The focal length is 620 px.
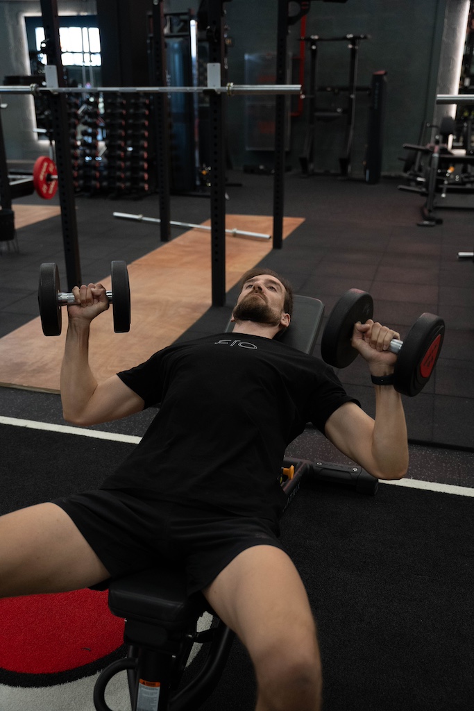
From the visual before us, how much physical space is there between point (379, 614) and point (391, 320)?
7.86 ft

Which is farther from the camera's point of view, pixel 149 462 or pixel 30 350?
pixel 30 350

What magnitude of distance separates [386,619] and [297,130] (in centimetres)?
926

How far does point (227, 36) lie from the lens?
28.2 feet

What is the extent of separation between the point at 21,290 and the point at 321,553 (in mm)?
3227

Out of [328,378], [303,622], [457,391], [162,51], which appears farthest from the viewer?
[162,51]

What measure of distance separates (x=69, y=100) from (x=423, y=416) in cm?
682

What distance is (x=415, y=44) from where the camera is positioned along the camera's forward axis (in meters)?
8.86

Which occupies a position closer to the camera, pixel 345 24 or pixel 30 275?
pixel 30 275

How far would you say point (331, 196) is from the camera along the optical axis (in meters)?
7.94

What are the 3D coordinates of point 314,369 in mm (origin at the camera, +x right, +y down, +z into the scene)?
(202, 37, 1632)

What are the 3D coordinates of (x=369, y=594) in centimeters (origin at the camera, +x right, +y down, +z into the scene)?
(37, 67, 173)

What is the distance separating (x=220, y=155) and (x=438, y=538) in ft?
8.39

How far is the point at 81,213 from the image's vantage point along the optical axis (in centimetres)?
699

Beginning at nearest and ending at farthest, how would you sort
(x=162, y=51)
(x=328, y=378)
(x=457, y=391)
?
(x=328, y=378)
(x=457, y=391)
(x=162, y=51)

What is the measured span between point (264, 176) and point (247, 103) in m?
1.12

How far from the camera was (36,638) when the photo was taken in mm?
1585

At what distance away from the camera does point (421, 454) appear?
2443mm

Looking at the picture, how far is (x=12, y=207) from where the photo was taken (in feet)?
24.5

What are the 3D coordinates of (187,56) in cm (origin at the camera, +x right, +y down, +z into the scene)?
(-57, -338, 702)

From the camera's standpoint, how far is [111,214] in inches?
273

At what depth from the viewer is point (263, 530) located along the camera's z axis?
4.23 feet
